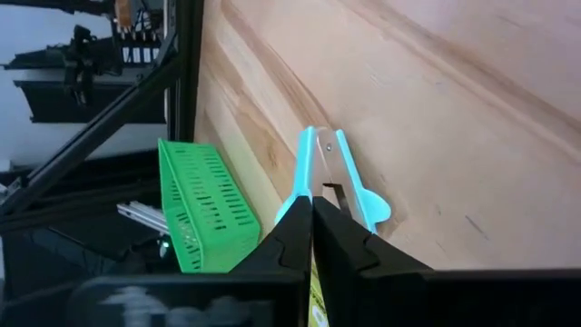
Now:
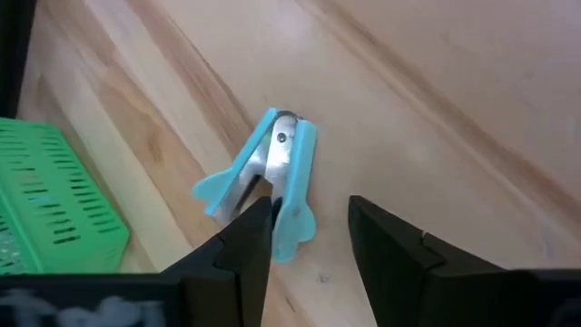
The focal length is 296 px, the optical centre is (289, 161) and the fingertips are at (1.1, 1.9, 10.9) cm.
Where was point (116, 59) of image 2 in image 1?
[243, 89]
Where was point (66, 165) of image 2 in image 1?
[219, 174]
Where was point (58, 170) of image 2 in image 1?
[214, 178]
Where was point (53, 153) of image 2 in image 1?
[211, 165]
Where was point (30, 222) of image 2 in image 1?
[196, 215]
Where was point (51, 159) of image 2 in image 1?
[210, 170]
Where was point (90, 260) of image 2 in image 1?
[233, 245]
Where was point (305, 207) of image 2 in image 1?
[368, 192]
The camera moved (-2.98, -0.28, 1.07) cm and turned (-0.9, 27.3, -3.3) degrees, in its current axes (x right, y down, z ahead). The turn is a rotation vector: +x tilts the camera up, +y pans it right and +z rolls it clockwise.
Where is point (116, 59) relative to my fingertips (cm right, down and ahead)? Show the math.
In image 1: (243, 89)
Lens distortion: small, but there's too little parallax to triangulate reliably
Depth ≈ 18.8 cm
Right of the camera ≈ -11.1 cm
Down from the camera ≈ -6.6 cm
From the fingertips = (right, down, depth) − fingertips = (-11.1, -6.6, 18.8) − (1.1, 1.9, 10.9) = (-12.2, -8.5, 7.9) cm
If I closed now, would that point be between the fingertips? no
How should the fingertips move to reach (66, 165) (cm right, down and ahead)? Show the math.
In image 1: (219, 174)
Lens distortion: small, but there's too little parallax to triangulate reliably
Depth ≈ 21.5 cm
Right of the camera ≈ -16.4 cm
Down from the camera ≈ 0.3 cm
From the fingertips = (right, down, depth) − fingertips = (-16.4, 0.3, 21.5) − (1.1, 1.9, 10.9) = (-17.5, -1.6, 10.6) cm
If I closed now, would that point be between the fingertips? no
